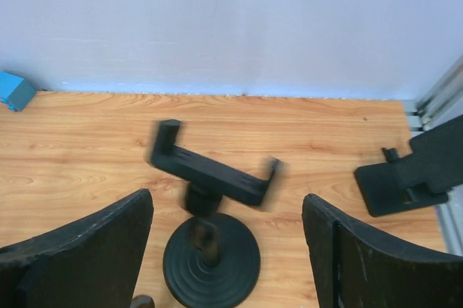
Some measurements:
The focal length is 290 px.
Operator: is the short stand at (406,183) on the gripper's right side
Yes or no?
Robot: yes
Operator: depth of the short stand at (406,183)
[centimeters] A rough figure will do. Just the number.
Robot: 34
